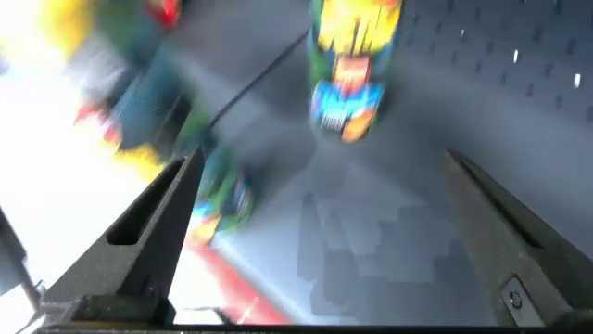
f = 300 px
Input: how far apart the surface at column 555, row 87 and the surface at column 257, row 284
Output: about 12 inches
Input: how far apart the surface at column 251, row 93 and the surface at column 149, row 153
Output: about 8 inches
Input: how far apart the surface at column 233, row 222 and the surface at column 233, row 89
Output: about 6 inches
Input: Looking at this photo, what's the depth of the surface at column 233, row 89?
Output: about 13 inches
Input: Looking at this photo, what's the depth of the surface at column 257, row 284?
Output: about 9 inches
Input: What's the depth of the surface at column 251, row 93 in this frame?
Output: about 13 inches
Input: Estimate depth: the surface at column 233, row 222.
Output: about 10 inches
Input: Which is at a greater distance from the camera, the surface at column 149, row 153 or the surface at column 205, row 270?
Output: the surface at column 205, row 270
